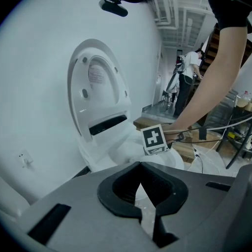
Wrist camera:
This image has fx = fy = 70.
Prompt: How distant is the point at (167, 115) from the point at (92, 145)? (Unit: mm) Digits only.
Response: 1605

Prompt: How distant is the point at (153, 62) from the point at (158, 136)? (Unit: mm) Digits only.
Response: 2089

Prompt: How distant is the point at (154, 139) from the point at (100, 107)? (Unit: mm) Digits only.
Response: 286

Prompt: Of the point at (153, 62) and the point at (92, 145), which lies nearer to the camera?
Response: point at (92, 145)

